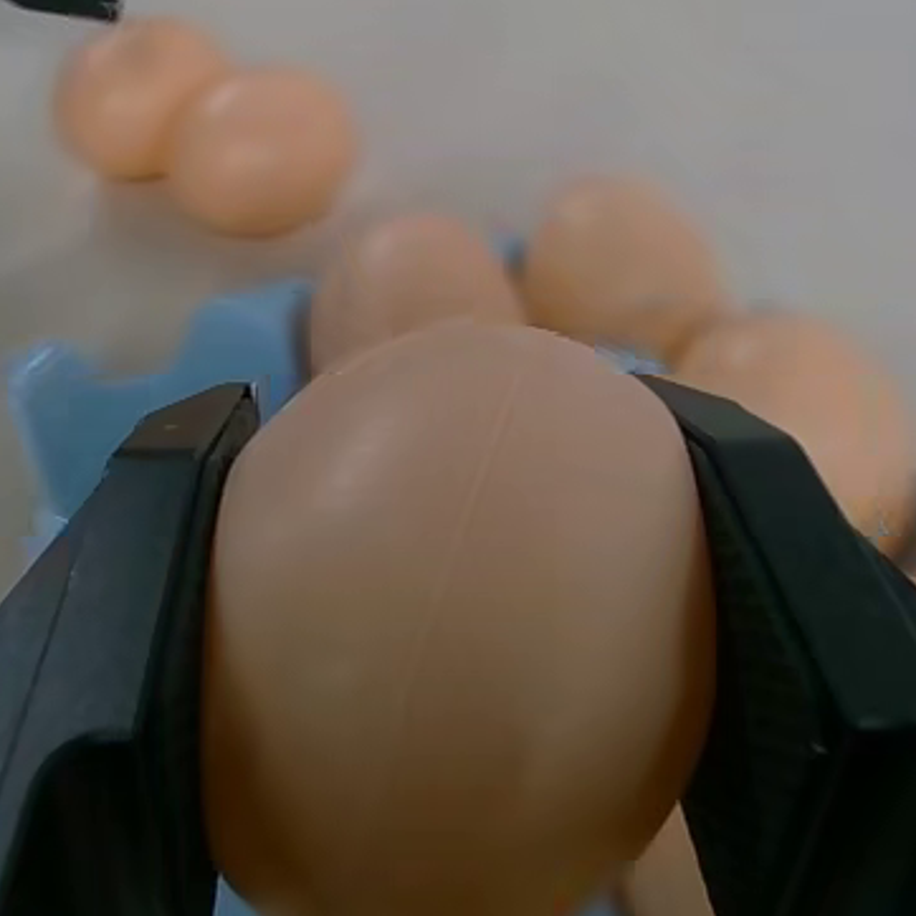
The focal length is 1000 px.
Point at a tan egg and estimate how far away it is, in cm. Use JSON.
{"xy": [456, 694], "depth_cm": 6.1}
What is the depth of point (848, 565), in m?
0.064
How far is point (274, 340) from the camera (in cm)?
18.7
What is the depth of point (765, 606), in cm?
6.2
